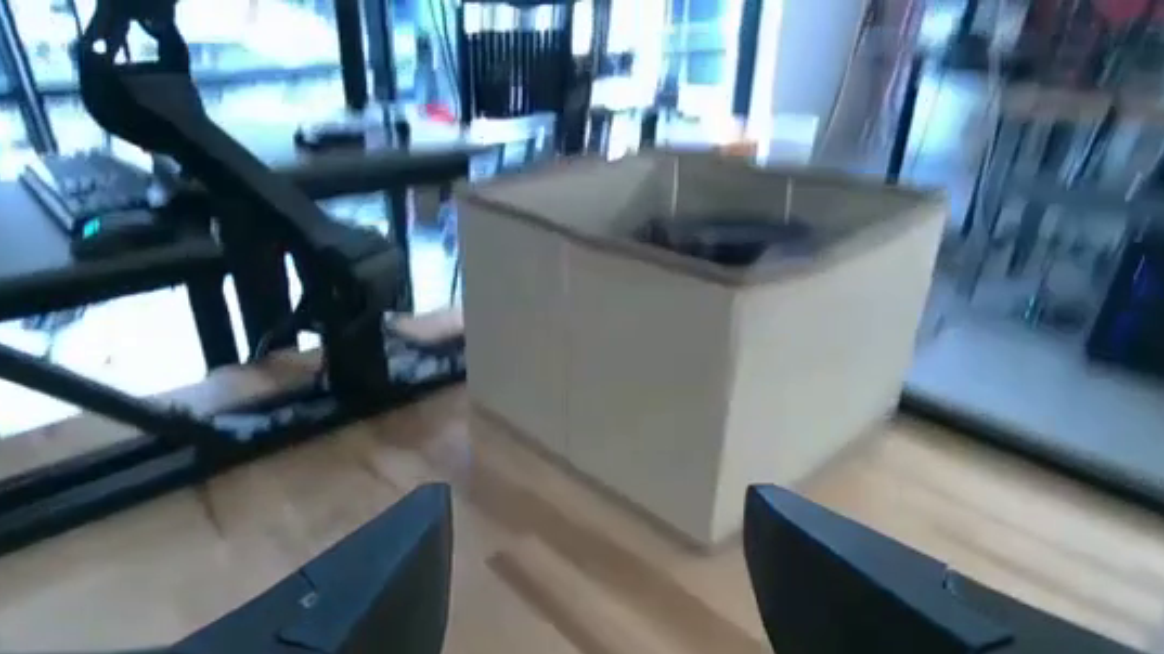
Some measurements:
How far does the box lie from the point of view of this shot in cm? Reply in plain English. That's 45.4 centimeters.
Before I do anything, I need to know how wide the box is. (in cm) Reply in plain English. roughly 39.0 centimeters
